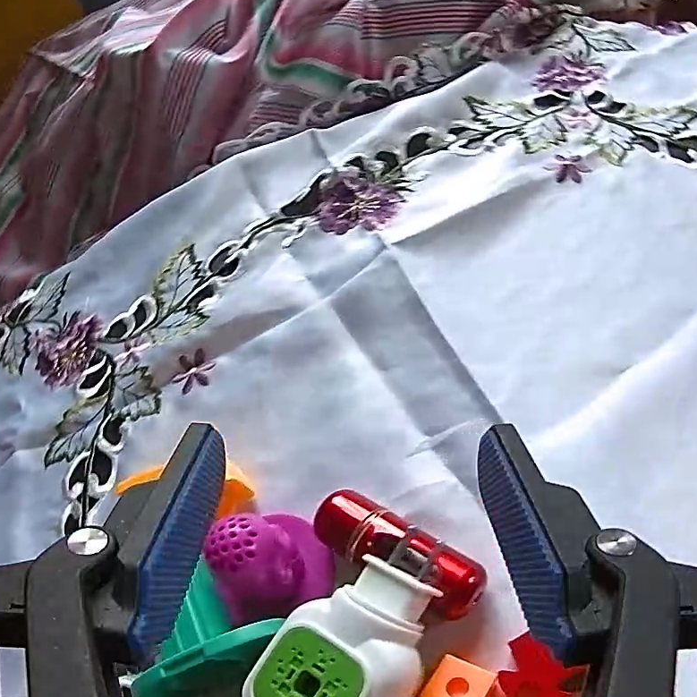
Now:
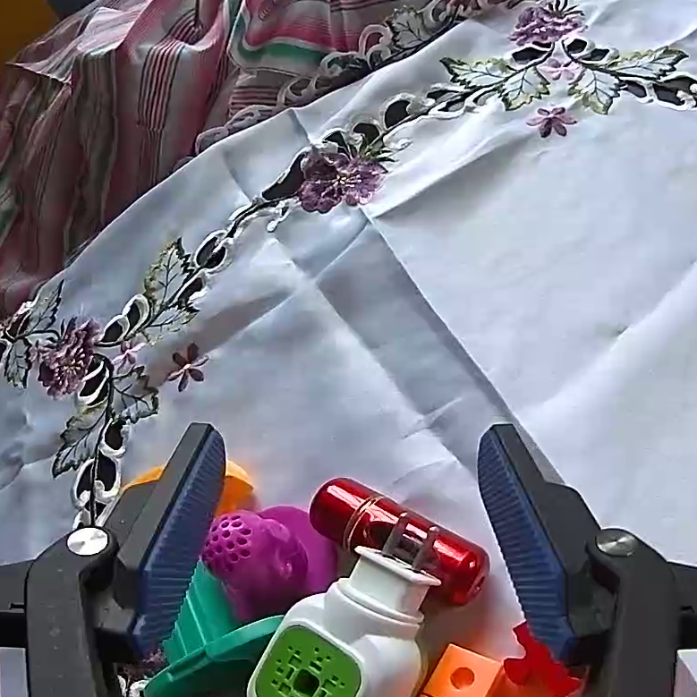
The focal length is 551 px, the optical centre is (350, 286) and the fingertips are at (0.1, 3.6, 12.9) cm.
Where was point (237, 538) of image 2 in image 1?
[244, 539]
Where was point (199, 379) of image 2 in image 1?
[204, 384]
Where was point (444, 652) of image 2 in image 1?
[440, 662]
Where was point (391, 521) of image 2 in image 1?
[396, 534]
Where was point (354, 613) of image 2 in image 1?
[360, 617]
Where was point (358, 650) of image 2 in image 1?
[363, 654]
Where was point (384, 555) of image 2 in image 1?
[391, 564]
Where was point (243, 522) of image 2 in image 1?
[251, 525]
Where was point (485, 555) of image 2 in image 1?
[483, 571]
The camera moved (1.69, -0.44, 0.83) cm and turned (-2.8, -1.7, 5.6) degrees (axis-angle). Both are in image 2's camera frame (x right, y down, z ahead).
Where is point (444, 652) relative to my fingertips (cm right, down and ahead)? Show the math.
Match in image 1: (440, 662)
Lens distortion: too large to triangulate
Estimated depth ~ 15.3 cm
Right of the camera ~ 3.1 cm
Down from the camera ~ 12.3 cm
From the fingertips = (right, down, depth) - fingertips = (3.1, 12.3, 15.3) - (0.1, 3.6, 12.9) = (3.0, 8.7, 2.4) cm
If I closed now, would that point be between the fingertips? no
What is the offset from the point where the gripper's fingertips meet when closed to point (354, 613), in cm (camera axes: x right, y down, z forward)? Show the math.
Match in image 1: (360, 617)
Lens distortion: too large to triangulate
Estimated depth ~ 15.0 cm
Right of the camera ~ 0.1 cm
Down from the camera ~ 10.2 cm
From the fingertips = (right, down, depth) - fingertips = (0.1, 10.2, 15.0) - (0.1, 3.6, 12.9) = (0.0, 6.6, 2.1) cm
If I closed now, would that point be between the fingertips? no
